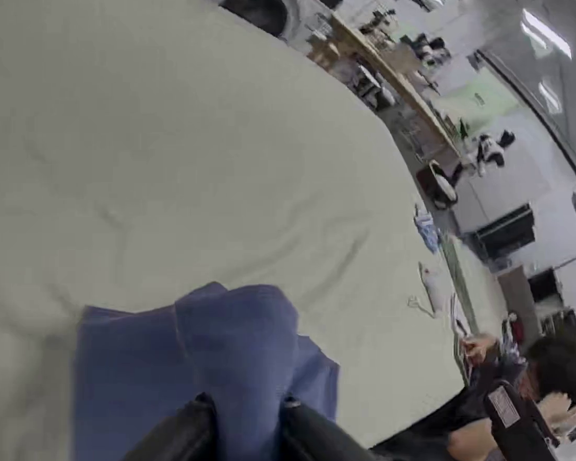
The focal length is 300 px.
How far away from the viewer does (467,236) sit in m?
4.649

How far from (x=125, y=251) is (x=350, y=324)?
32.2 centimetres

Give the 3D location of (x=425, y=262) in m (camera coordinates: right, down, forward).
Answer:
(0.392, 0.084, 0.791)

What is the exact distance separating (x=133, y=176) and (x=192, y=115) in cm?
16.0

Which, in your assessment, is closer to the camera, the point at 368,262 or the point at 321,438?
the point at 321,438

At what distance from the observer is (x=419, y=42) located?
3.735 m

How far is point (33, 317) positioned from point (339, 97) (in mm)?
1074

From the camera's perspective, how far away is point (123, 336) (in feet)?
0.614

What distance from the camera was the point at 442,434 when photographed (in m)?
0.659

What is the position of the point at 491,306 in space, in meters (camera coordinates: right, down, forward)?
(1.601, 0.548, 1.945)

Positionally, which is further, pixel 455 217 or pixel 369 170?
pixel 455 217

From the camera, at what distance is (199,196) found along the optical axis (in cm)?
33.3

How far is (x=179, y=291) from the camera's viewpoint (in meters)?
0.259

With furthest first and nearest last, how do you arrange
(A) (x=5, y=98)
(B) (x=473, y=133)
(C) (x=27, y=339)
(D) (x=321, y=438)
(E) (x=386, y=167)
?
(B) (x=473, y=133)
(E) (x=386, y=167)
(A) (x=5, y=98)
(C) (x=27, y=339)
(D) (x=321, y=438)

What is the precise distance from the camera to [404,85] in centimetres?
169.8

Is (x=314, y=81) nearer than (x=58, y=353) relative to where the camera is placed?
No

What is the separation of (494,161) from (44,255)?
14.586 feet

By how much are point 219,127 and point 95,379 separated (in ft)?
1.222

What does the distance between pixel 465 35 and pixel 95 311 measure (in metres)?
7.644

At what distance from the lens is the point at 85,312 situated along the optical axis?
0.614ft

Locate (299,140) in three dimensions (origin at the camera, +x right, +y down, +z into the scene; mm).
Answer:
(25, -179, 580)

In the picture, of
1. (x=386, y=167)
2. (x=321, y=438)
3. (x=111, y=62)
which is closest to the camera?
(x=321, y=438)

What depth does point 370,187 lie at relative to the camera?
733mm
